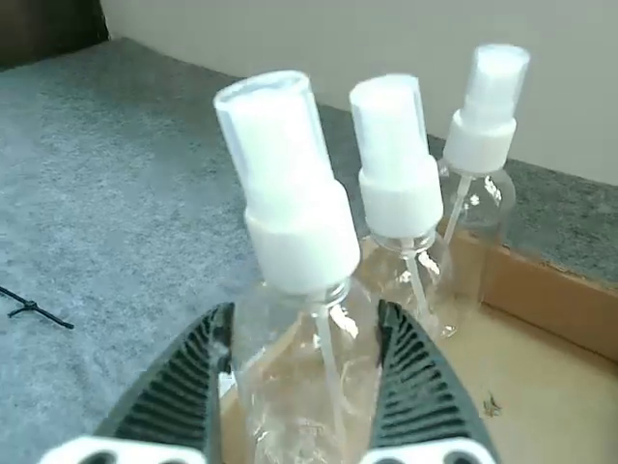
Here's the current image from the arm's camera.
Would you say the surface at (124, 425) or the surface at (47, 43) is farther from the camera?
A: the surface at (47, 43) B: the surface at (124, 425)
A
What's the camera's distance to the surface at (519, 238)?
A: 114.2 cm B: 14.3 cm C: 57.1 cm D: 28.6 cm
D
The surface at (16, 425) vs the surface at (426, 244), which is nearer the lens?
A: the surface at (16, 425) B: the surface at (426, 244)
B
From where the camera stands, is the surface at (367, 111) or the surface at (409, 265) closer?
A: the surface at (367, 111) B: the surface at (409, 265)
A
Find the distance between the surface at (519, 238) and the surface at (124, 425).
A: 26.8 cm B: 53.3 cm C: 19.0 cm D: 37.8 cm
A
